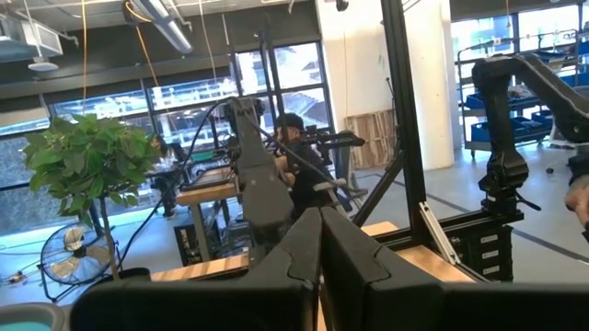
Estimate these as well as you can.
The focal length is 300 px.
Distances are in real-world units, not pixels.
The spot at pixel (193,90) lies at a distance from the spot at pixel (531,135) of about 4.61 metres.
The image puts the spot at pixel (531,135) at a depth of 3.99 metres.
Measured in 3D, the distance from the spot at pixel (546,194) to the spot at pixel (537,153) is 1.25 metres.
